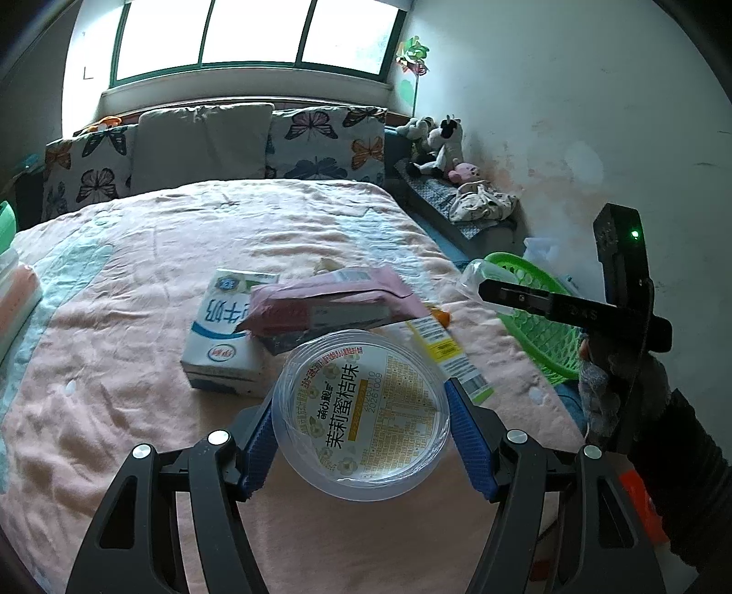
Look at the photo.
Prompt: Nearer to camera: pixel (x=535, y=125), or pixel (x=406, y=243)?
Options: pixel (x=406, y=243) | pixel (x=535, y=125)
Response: pixel (x=406, y=243)

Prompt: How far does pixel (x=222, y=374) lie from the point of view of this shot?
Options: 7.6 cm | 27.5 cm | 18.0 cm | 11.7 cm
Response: 18.0 cm

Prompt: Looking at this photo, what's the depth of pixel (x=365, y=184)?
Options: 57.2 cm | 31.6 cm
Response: 57.2 cm

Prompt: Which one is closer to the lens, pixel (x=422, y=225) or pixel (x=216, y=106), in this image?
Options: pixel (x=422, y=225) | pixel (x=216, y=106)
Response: pixel (x=216, y=106)

